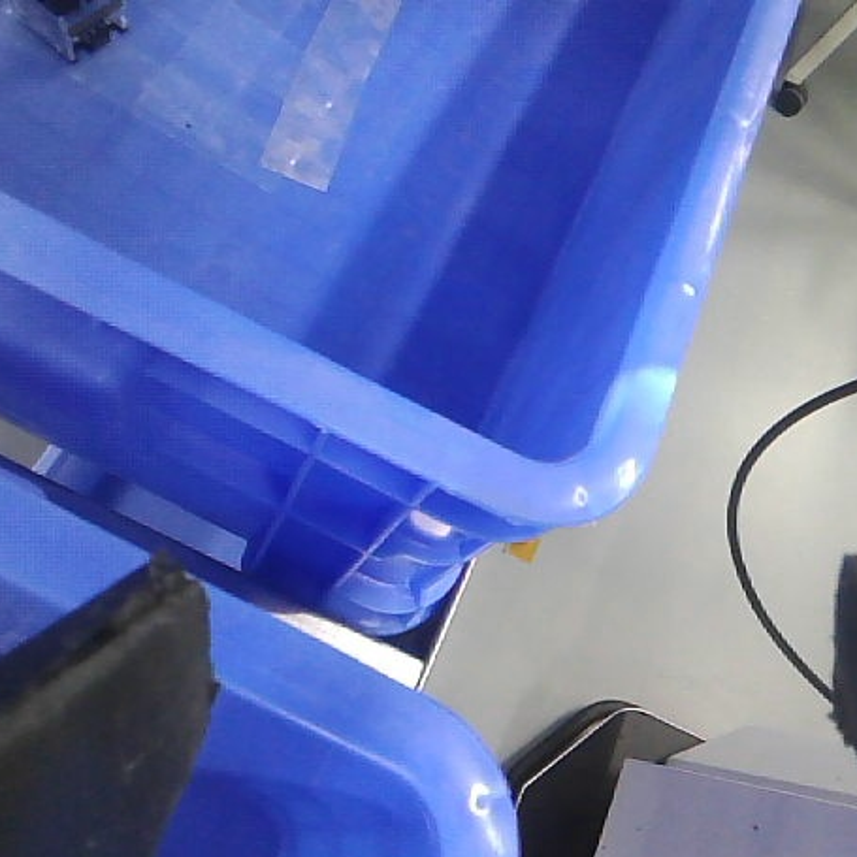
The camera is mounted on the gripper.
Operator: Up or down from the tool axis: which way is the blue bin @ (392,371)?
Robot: Down
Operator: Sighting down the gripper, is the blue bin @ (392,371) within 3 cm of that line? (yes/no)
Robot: No
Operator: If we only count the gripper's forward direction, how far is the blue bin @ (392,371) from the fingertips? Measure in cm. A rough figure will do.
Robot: 26 cm
